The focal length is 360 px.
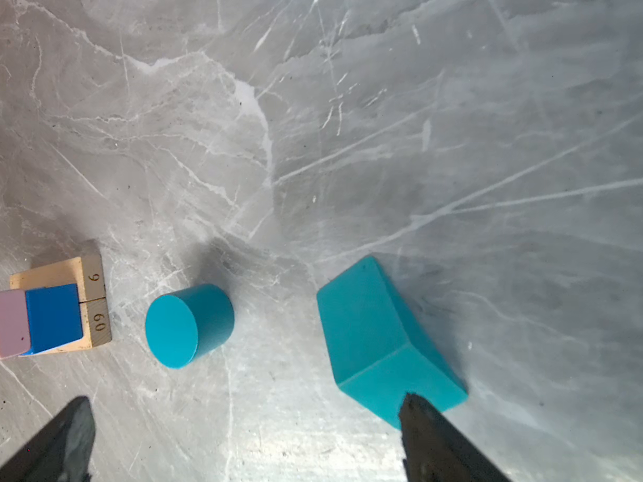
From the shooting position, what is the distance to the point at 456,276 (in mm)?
145

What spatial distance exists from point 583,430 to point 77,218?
10.07 inches

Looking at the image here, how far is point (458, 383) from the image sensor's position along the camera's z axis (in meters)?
0.142

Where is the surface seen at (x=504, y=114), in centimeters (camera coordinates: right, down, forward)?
(6.2, -4.3, 13.8)

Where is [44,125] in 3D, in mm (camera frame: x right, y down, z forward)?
(-193, -75, 209)

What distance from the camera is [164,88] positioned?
0.179m

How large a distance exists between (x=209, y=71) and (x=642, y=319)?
188 millimetres

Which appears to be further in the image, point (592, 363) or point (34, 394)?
point (34, 394)

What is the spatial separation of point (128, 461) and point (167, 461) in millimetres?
30

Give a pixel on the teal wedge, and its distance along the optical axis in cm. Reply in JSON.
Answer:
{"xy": [371, 338], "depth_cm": 13.0}

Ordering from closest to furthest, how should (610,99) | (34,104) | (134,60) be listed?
(610,99)
(134,60)
(34,104)

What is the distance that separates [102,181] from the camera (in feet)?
0.638

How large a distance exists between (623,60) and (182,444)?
0.765 ft

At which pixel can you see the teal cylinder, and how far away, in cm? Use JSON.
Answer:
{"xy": [188, 325], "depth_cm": 14.4}

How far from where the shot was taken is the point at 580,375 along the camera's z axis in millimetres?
137

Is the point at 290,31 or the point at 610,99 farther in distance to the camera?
the point at 290,31

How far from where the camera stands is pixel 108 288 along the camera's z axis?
0.196m

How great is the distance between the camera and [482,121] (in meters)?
0.140

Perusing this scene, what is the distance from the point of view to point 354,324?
0.453 ft
